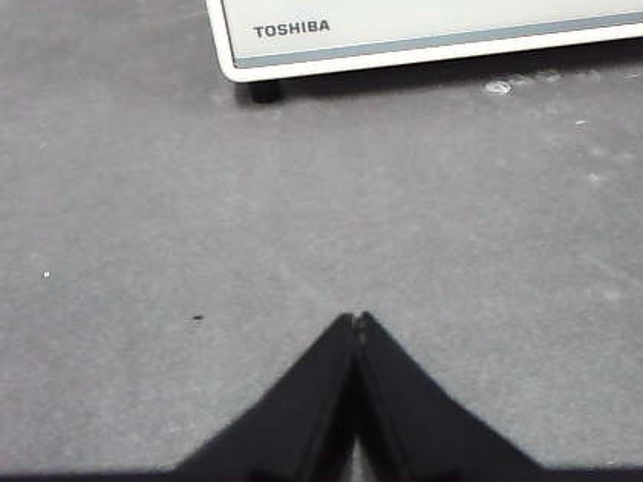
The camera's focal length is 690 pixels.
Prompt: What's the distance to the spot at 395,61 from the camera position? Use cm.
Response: 39.2 centimeters

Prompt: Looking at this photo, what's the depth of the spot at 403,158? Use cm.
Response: 36.3 centimeters

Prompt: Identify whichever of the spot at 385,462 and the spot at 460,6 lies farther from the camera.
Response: the spot at 460,6

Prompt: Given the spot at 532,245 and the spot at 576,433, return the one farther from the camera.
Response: the spot at 532,245

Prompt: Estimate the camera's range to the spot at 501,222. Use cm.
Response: 31.5 centimeters

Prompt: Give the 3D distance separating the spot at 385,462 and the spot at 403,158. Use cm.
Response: 28.2 centimeters

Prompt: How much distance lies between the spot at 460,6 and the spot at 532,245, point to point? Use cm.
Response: 15.5 centimeters

